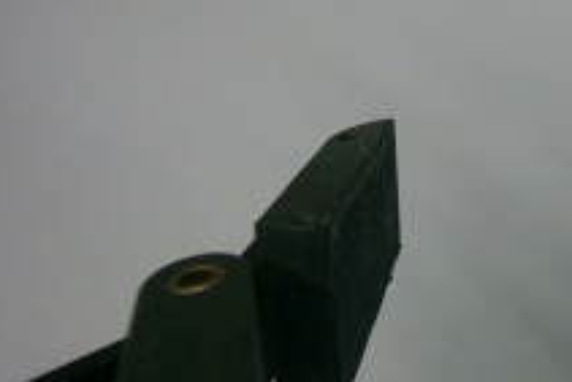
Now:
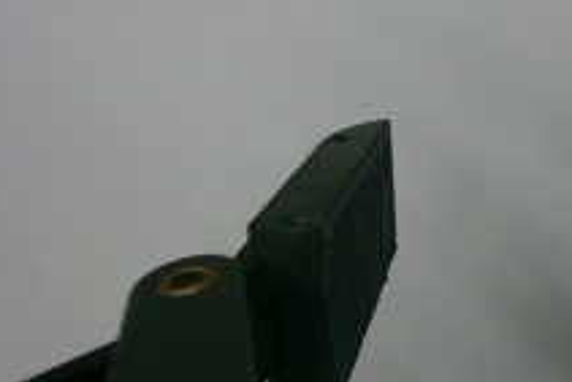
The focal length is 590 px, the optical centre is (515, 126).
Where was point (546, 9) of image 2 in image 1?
[565, 109]
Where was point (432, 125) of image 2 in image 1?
[453, 233]
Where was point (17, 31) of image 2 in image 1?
[51, 128]
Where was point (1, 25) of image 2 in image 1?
[35, 123]
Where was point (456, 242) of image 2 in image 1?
[478, 358]
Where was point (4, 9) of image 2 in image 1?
[38, 106]
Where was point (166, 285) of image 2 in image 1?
on the gripper
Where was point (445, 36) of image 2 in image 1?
[466, 137]
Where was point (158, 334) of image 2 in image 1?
on the gripper
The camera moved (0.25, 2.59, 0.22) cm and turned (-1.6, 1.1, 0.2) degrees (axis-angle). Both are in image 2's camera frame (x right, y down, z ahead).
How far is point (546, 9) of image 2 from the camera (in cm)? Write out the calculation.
Same point in image 1: (565, 109)
Lens distortion: small
With the camera's turn undone = (565, 109) rotated by (1.6, -1.1, -0.2) degrees = (554, 92)
Parallax in y = 92 - 9 = 83 px
Pixels from centre = 92 - 126 = -34 px
Depth = (focal length * move down - pixels from centre * move ahead) / parallax = (590 * 2.59 - (-34) * 0.22) / 83 = (1528.1 - (-7.48)) / 83 = 1535.58 / 83 = 18.5 cm
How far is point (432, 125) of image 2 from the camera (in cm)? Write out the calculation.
Same point in image 1: (453, 233)
Lens distortion: small
With the camera's turn undone = (453, 233) rotated by (1.6, -1.1, -0.2) degrees = (442, 217)
Parallax in y = 217 - 125 = 92 px
Pixels from centre = 217 - 126 = 91 px
Depth = (focal length * move down - pixels from centre * move ahead) / parallax = (590 * 2.59 - 91 * 0.22) / 92 = (1528.1 - 20.02) / 92 = 1508.08 / 92 = 16.4 cm
